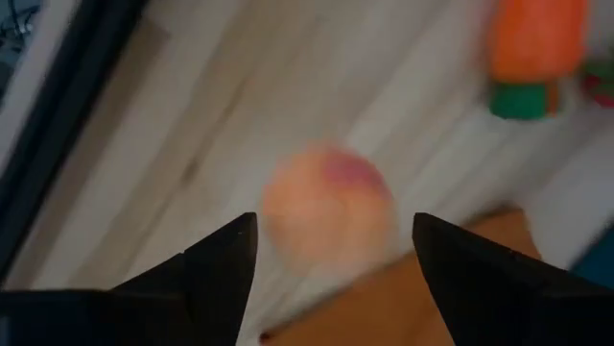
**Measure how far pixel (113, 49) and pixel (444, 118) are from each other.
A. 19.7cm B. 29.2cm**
A

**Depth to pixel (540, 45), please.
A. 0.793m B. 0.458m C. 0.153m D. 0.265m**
C

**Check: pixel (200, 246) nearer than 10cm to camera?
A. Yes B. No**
A

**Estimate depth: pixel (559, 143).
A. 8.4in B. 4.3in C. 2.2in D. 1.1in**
A

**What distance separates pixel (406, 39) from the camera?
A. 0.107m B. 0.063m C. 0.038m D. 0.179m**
D

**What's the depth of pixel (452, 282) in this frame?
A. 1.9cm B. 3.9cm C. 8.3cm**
C

